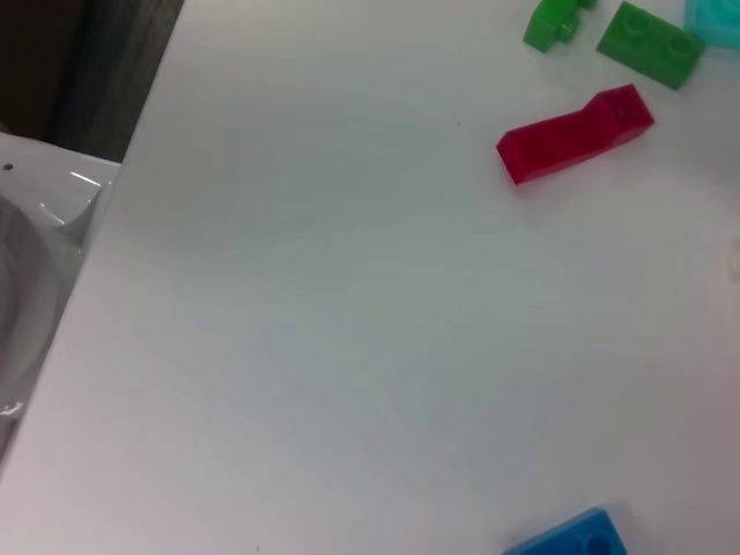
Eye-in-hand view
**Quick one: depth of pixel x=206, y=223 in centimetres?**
23.0

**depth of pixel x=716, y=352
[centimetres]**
21.9

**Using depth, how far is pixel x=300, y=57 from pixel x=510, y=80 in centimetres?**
7.3

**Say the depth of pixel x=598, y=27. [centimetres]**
24.6

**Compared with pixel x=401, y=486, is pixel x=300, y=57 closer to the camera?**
no

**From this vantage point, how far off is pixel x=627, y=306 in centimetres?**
22.3

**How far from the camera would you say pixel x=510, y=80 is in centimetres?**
24.1

